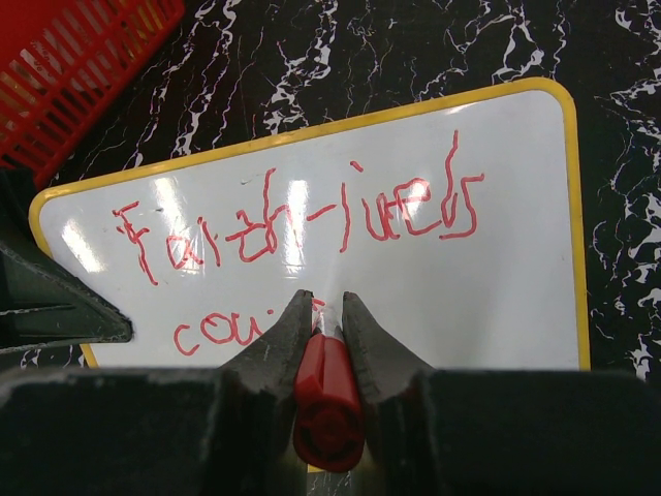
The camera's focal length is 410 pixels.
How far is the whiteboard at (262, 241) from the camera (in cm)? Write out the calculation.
True span: about 30.1 cm
Edge pixels: (49, 254), (580, 222)
Span in the image = sqrt((580 - 49)^2 + (254 - 222)^2) = 532 px
Distance from the camera = focal length * true span / span in the image = 410 * 30.1 / 532 = 23.2 cm
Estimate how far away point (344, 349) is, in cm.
10.3
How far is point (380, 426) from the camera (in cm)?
4.9
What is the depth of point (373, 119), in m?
0.207
